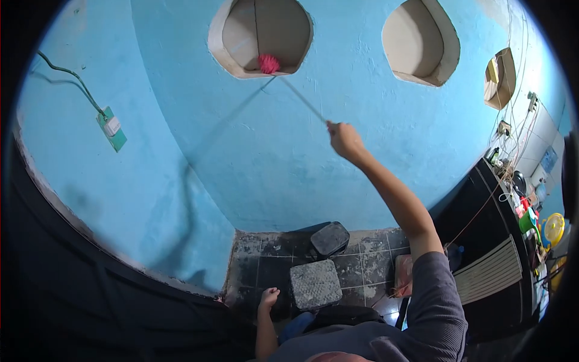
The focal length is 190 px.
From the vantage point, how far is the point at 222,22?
21.36 inches

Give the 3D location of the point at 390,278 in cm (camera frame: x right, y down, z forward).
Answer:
(83.1, 86.8, 125.9)

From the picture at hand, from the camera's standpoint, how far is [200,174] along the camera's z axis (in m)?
1.100

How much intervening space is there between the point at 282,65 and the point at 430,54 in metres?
0.734

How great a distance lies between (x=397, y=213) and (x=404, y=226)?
0.114ft

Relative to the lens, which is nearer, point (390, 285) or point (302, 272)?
point (302, 272)

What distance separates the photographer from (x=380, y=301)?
1.125 m

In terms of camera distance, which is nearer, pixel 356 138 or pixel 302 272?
pixel 356 138

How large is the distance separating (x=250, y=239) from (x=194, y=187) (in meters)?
0.774

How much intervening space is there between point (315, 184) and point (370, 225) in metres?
0.770

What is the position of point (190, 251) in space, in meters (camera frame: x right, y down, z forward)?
(-0.631, 0.458, 0.949)

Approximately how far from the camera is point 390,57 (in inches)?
25.42

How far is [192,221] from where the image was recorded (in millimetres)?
1020

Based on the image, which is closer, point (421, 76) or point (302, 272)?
point (421, 76)

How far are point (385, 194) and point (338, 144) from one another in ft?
0.516

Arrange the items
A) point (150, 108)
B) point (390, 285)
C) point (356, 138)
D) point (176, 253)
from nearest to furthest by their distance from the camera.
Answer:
point (356, 138)
point (150, 108)
point (176, 253)
point (390, 285)

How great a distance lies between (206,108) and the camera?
757 mm

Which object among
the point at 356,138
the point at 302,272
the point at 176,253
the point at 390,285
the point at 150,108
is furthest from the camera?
the point at 390,285

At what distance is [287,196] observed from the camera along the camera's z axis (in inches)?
48.24

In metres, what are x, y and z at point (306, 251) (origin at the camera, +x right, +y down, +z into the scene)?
(0.110, 0.644, 1.523)

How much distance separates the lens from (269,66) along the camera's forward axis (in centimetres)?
66.3

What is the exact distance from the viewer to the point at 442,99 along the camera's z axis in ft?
1.998

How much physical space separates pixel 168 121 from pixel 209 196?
24.72 inches
